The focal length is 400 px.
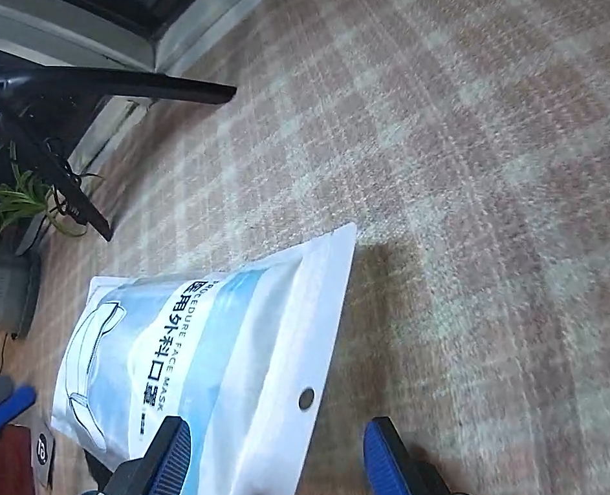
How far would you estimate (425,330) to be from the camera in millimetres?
128

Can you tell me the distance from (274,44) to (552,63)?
179 millimetres

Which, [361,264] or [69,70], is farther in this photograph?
[69,70]

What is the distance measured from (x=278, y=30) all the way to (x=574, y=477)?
28.8 cm

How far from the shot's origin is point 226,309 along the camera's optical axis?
0.16m

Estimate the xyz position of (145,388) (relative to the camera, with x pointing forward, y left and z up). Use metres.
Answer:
(0.164, 0.073, -0.063)

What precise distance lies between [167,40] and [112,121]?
117 millimetres

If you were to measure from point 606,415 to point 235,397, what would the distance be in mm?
125

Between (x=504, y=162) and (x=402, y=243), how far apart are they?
49 mm

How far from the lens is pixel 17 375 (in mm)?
502

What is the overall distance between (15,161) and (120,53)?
0.17 metres

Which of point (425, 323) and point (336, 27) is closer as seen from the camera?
point (425, 323)

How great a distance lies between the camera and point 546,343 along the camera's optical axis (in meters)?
0.10

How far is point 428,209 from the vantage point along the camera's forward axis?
0.14 m

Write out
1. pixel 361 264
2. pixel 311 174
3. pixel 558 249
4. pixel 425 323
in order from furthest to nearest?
1. pixel 311 174
2. pixel 361 264
3. pixel 425 323
4. pixel 558 249

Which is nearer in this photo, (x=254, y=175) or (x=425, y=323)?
(x=425, y=323)

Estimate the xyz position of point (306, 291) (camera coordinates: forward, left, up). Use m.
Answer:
(0.142, 0.000, -0.016)

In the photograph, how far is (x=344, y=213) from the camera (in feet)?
0.54

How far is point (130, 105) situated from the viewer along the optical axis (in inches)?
15.06

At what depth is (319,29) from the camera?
220mm

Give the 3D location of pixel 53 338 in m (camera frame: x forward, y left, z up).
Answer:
(0.392, 0.294, -0.095)

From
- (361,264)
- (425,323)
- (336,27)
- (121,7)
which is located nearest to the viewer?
(425,323)

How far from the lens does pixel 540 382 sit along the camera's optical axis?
0.322 ft
